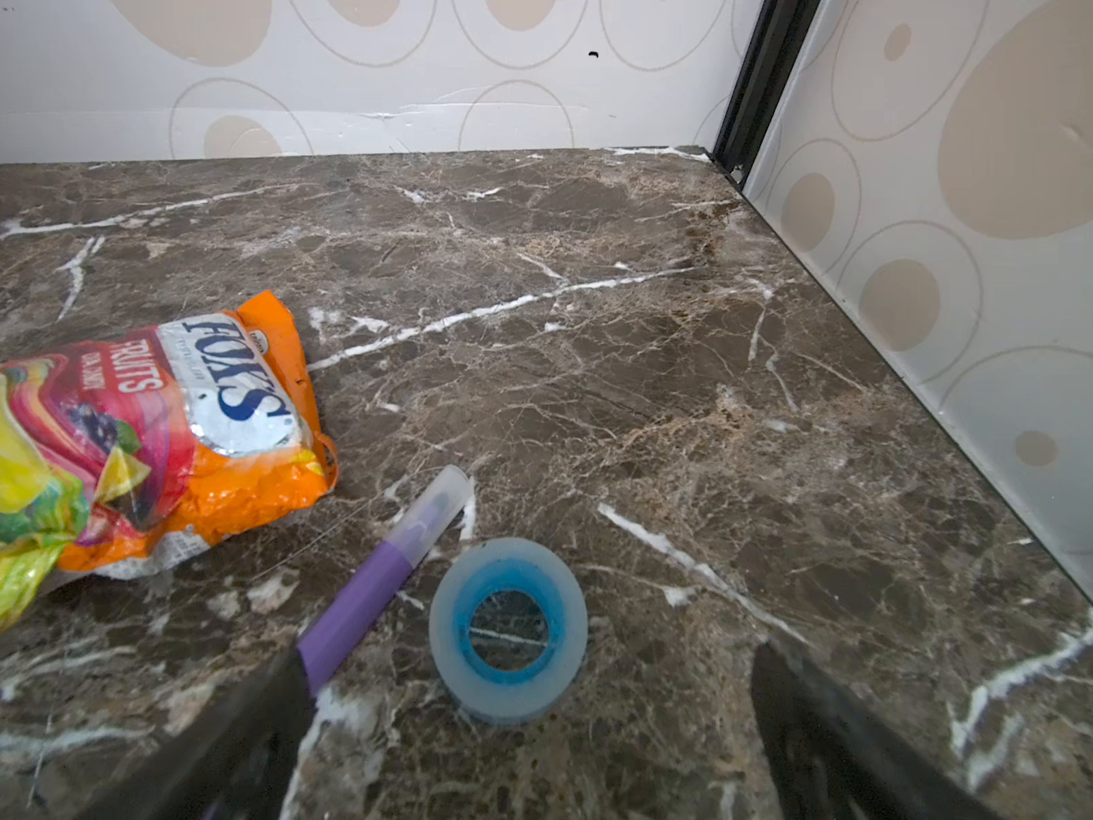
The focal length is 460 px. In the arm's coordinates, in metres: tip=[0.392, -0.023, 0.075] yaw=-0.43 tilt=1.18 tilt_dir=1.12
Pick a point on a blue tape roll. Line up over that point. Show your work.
Blue tape roll: at (508, 630)
Going straight down, the gripper lands at: (525, 713)
Gap right in the picture ≈ -0.005 m
Gap up in the picture ≈ 0.025 m
Picture right, in the arm's axes = (cos(yaw), sin(yaw)) = (cos(-0.43), sin(-0.43)) = (0.909, -0.417)
Picture up, in the arm's axes = (-sin(yaw), cos(yaw)) = (0.417, 0.909)
Move = gap right × picture right + gap up × picture up = -0.005 × (0.909, -0.417) + 0.025 × (0.417, 0.909) = (0.006, 0.025) m
New position = tip + move = (0.392, -0.023) + (0.006, 0.025) = (0.398, 0.002) m
Distance to move = √(0.006² + 0.025²) = 0.026 m
Lined up to begin with (within 0.02 m)? 0.026 ≥ 0.02, so no
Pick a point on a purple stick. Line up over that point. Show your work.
Purple stick: at (368, 596)
Going straight down, the gripper lands at: (525, 713)
Gap right in the picture ≈ -0.051 m
Gap up in the picture ≈ 0.030 m
Picture right, in the arm's axes = (cos(yaw), sin(yaw)) = (cos(-0.43), sin(-0.43)) = (0.909, -0.417)
Picture up, in the arm's axes = (-sin(yaw), cos(yaw)) = (0.417, 0.909)
Move = gap right × picture right + gap up × picture up = -0.051 × (0.909, -0.417) + 0.030 × (0.417, 0.909) = (-0.034, 0.049) m
New position = tip + move = (0.392, -0.023) + (-0.034, 0.049) = (0.358, 0.026) m
Distance to move = √((-0.034)² + 0.049²) = 0.060 m
Lined up to begin with (within 0.02 m)? 0.060 ≥ 0.02, so no
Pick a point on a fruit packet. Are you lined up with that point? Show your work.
Fruit packet: at (91, 439)
Going straight down, the gripper lands at: (525, 713)
Gap right in the picture ≈ -0.131 m
Gap up in the picture ≈ 0.057 m
Picture right, in the arm's axes = (cos(yaw), sin(yaw)) = (cos(-0.43), sin(-0.43)) = (0.909, -0.417)
Picture up, in the arm's axes = (-sin(yaw), cos(yaw)) = (0.417, 0.909)
Move = gap right × picture right + gap up × picture up = -0.131 × (0.909, -0.417) + 0.057 × (0.417, 0.909) = (-0.095, 0.106) m
New position = tip + move = (0.392, -0.023) + (-0.095, 0.106) = (0.297, 0.083) m
Distance to move = √((-0.095)² + 0.106²) = 0.142 m
Lined up (within 0.02 m)? 0.142 ≥ 0.02, so no
